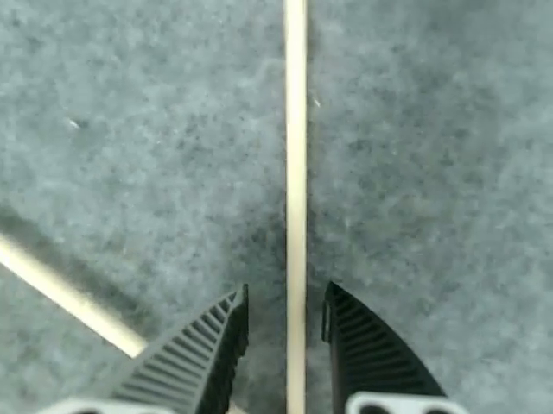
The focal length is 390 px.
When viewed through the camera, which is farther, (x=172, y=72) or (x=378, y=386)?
(x=172, y=72)

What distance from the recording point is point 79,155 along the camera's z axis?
119 mm

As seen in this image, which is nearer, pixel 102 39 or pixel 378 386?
pixel 378 386

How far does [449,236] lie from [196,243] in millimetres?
83

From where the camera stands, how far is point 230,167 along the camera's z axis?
121 mm

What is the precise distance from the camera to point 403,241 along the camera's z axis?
129 mm

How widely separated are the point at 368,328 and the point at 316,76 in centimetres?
7.0

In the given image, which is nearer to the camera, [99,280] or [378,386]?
[378,386]

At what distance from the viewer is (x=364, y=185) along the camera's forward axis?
0.12 metres

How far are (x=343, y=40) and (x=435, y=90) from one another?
0.03 meters

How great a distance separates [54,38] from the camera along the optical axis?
108 mm

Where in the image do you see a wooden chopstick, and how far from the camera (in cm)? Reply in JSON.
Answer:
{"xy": [295, 172], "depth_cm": 11.8}

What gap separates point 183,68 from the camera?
11.1 cm

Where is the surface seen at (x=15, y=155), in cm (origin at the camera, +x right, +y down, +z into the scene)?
(-7.6, -1.4, 11.9)

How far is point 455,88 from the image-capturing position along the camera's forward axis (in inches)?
4.48

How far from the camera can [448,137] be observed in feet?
0.39

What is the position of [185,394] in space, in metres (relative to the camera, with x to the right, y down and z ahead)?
(-0.016, 0.038, 0.078)

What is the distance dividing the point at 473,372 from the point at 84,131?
0.517ft
